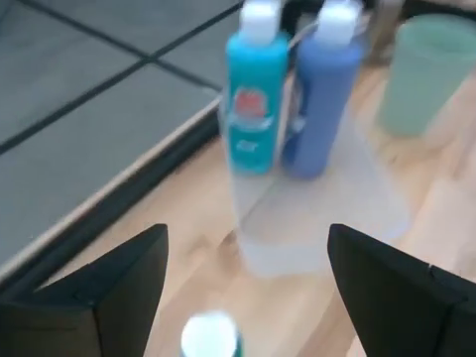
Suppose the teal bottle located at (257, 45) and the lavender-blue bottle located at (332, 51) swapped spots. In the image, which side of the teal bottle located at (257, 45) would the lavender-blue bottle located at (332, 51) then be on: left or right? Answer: left
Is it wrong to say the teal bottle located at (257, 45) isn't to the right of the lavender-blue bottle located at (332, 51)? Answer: no
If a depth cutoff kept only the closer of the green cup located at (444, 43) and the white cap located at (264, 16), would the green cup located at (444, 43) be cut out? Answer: yes
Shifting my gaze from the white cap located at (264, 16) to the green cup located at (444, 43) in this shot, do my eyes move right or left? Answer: right
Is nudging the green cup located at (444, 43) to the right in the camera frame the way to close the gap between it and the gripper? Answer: no
